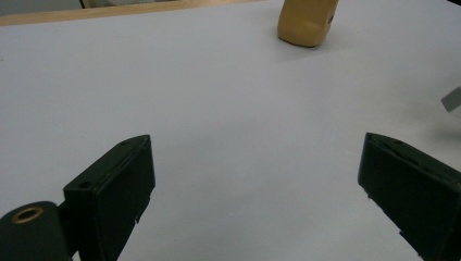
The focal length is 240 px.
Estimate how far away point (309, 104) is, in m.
0.234
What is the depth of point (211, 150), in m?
0.189
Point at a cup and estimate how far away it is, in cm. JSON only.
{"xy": [306, 25], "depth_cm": 28.9}
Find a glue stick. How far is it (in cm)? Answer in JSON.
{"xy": [450, 99], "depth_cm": 19.4}
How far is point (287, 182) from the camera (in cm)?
17.3
